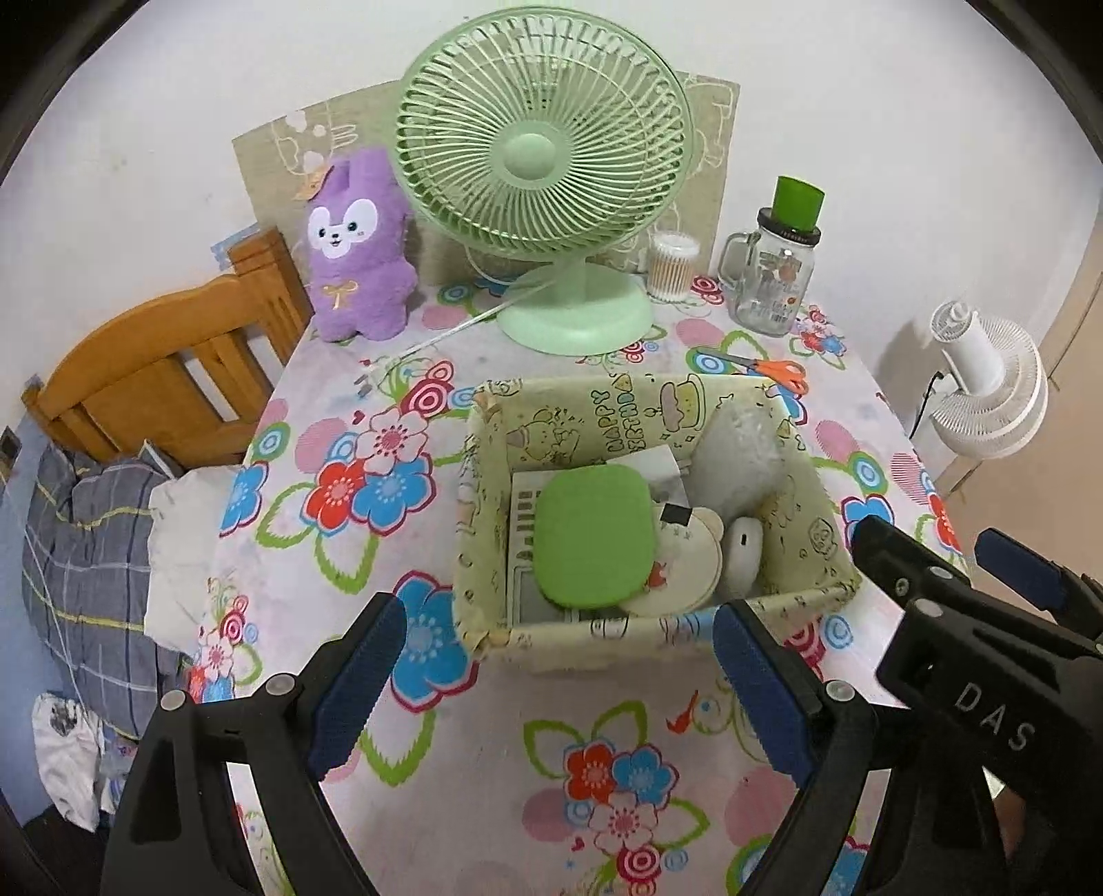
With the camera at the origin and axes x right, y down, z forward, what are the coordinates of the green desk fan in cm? [-0.3, -20.5, 21.9]
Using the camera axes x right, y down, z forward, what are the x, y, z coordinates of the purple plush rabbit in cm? [-20.8, -24.5, 35.9]
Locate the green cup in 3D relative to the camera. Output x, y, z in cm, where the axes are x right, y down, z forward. [24.1, -27.7, 30.6]
